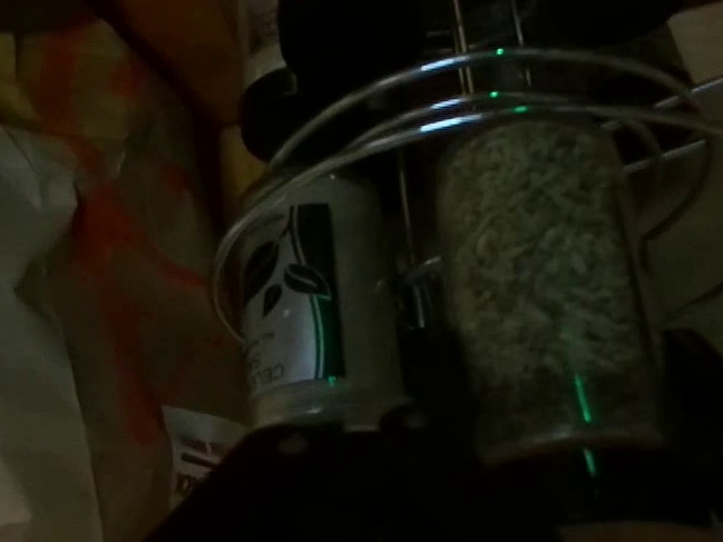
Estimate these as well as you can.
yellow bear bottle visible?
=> no
Point to a labelled jar.
=> 296,299
Where in the image do you see a spice bottle, and how far from the camera (in millimetres)?
=> 547,245, 163mm
